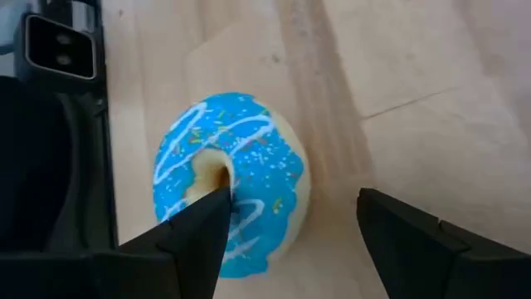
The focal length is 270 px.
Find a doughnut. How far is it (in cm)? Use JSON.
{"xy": [231, 145], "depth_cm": 10.7}
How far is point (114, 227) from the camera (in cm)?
19.9
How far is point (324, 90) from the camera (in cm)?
12.1
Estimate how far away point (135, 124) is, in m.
0.196
